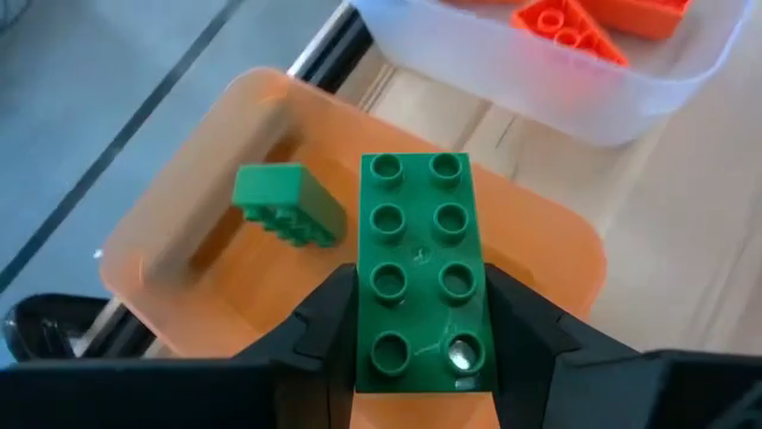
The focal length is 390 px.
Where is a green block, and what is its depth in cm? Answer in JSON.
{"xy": [424, 329], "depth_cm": 8.7}
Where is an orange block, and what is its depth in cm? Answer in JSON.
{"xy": [556, 18], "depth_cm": 21.2}
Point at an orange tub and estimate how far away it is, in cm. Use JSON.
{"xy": [205, 274], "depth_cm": 23.0}
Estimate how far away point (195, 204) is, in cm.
20.8
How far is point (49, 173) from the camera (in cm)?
150.6
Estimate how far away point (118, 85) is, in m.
1.588
